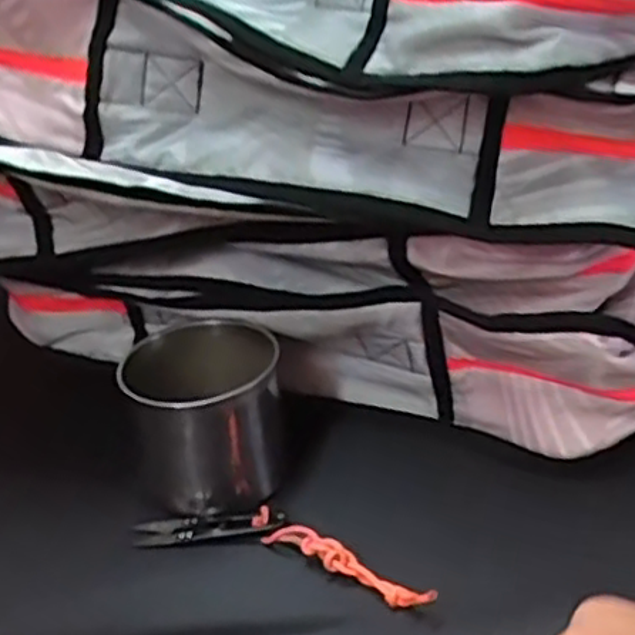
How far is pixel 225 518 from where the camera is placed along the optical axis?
544mm

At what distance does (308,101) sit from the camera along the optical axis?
0.503 meters

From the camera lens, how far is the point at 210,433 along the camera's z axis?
540 millimetres

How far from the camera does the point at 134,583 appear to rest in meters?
0.502

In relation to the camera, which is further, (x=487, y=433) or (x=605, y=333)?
(x=487, y=433)

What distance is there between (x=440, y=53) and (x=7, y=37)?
0.920 feet

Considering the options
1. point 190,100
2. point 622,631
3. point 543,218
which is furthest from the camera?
point 190,100

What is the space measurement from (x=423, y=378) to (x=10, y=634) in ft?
0.980

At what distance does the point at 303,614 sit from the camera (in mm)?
474

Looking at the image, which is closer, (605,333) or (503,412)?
(605,333)

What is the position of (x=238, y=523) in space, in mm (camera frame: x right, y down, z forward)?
(-50, 130, 540)

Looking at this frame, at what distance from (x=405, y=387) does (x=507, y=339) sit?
11.4 cm

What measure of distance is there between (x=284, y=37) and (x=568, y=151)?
0.178m

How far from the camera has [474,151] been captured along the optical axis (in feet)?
1.601

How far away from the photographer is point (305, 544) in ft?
1.644

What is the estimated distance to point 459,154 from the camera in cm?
49.5

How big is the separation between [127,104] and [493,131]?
0.732 ft

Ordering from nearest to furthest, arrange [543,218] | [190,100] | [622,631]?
[622,631], [543,218], [190,100]

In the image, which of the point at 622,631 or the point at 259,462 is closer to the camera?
the point at 622,631

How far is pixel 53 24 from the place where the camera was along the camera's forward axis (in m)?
0.527

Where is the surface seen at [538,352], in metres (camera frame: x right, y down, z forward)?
(0.131, 0.021, 0.504)

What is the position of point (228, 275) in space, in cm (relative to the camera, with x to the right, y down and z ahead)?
(-6.4, -3.0, 61.4)

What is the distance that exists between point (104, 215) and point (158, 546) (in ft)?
0.723
